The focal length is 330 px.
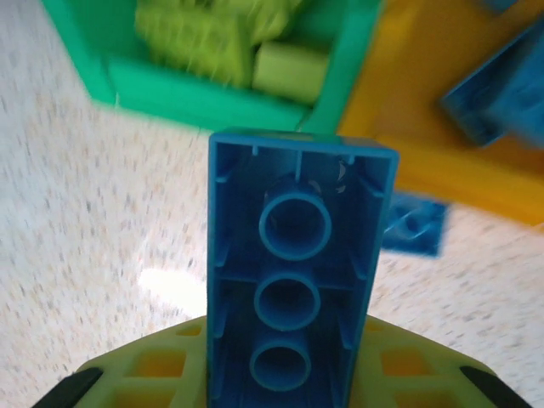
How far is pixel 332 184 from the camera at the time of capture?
0.243 feet

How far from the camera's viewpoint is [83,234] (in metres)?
0.209

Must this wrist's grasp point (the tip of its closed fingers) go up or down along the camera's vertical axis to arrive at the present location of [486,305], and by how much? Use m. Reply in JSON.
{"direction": "down", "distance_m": 0.022}

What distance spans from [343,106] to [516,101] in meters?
0.071

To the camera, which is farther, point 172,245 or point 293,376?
point 172,245

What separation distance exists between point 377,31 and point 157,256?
0.170 m

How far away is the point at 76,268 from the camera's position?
0.699 ft

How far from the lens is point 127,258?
209mm

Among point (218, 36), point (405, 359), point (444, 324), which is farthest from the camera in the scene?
point (444, 324)

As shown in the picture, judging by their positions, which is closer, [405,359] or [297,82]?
[405,359]

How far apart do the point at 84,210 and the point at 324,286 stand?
18.7 centimetres

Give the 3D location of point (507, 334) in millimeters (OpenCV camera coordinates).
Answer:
(137, 74, 192)

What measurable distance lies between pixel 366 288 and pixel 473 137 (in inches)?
5.07

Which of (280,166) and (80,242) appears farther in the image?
(80,242)

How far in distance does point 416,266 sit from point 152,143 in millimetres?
170

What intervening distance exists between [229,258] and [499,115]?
0.129 meters

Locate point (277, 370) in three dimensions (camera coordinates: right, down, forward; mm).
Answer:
(1, 38, 77)

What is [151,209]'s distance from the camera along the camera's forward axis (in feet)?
0.665

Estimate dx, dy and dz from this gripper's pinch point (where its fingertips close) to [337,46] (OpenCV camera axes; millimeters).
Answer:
(19, -87, 14)

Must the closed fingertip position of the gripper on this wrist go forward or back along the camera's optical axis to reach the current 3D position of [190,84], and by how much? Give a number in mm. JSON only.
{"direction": "forward", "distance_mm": 53}

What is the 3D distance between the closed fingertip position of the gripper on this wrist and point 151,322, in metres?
0.150

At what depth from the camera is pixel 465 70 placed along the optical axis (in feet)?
0.556

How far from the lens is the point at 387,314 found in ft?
0.648

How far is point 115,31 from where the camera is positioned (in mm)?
150

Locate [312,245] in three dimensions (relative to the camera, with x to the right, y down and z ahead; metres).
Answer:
(0.008, 0.008, 0.068)

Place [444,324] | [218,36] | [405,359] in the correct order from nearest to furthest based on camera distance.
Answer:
[405,359], [218,36], [444,324]

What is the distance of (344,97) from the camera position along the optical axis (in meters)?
0.122
